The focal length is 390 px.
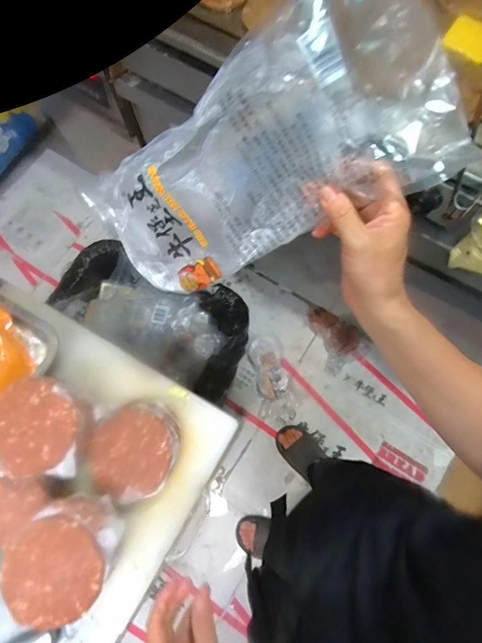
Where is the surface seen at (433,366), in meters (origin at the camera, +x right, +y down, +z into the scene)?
(0.170, 0.040, 0.354)

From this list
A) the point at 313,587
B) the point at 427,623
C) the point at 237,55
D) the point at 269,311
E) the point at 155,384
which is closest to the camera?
the point at 427,623

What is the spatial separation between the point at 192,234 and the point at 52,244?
4.232 feet

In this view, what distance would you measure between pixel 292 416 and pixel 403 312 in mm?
1053

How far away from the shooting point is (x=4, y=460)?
44.7 cm

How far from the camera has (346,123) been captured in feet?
0.98

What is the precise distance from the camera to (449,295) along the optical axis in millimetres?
848

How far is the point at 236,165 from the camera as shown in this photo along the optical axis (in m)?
0.33

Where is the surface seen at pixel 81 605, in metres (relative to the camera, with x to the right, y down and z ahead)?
(-0.167, 0.297, 0.412)

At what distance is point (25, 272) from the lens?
4.677 ft

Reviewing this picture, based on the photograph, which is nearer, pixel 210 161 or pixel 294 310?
pixel 210 161

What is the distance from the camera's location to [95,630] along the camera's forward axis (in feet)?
1.69

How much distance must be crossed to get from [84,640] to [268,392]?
0.87 metres

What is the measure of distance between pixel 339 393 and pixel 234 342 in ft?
2.25

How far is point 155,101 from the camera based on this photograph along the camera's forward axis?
79.4 cm

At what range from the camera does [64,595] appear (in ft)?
1.35

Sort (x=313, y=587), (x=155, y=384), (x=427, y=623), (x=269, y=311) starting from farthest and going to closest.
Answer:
1. (x=269, y=311)
2. (x=155, y=384)
3. (x=313, y=587)
4. (x=427, y=623)

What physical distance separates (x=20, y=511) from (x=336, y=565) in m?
0.38

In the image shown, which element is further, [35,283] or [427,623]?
[35,283]

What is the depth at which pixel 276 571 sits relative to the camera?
1.455 feet

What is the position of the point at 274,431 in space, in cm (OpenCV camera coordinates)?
(11.0, 35.9, 129.3)

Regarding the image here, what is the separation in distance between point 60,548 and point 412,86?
1.795ft

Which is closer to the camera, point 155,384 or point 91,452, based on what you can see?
point 91,452
